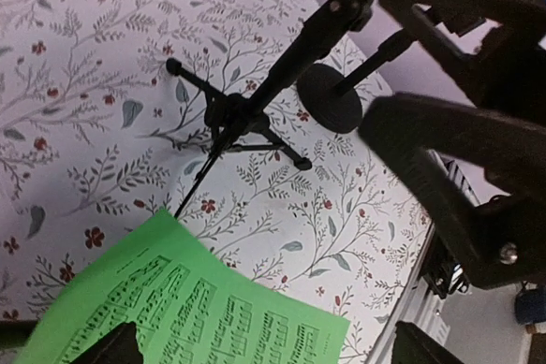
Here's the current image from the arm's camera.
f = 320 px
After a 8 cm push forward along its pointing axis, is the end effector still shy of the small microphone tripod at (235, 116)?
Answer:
Yes.
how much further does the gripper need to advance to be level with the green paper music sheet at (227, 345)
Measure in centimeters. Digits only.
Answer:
10.0
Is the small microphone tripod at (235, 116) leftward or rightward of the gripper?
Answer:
left
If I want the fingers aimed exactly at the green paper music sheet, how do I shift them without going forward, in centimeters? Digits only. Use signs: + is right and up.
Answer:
[-3.3, -14.3]
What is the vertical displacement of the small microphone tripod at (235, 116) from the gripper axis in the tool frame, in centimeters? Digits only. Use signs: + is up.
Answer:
+2.9
